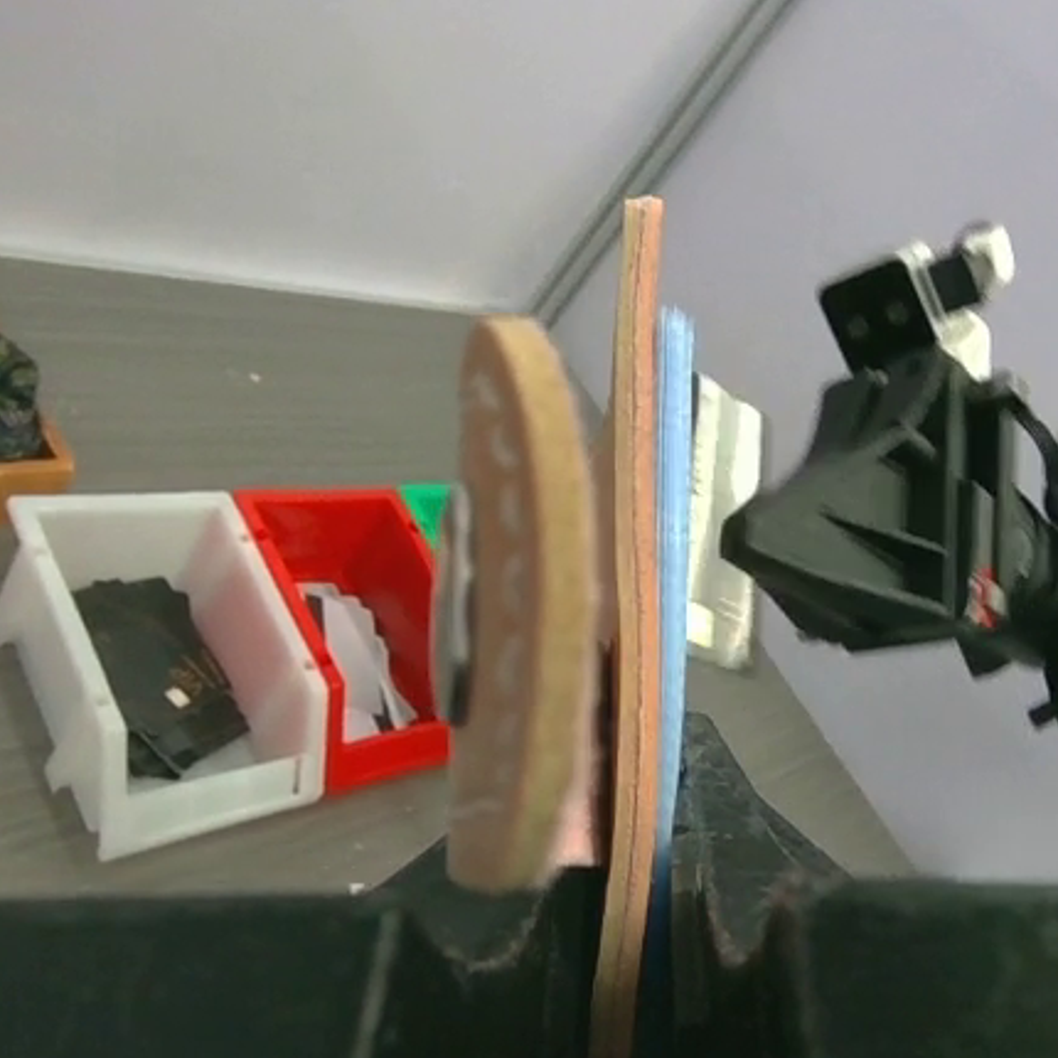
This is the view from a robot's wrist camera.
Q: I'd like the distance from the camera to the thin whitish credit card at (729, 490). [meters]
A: 0.329
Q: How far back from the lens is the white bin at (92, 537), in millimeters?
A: 569
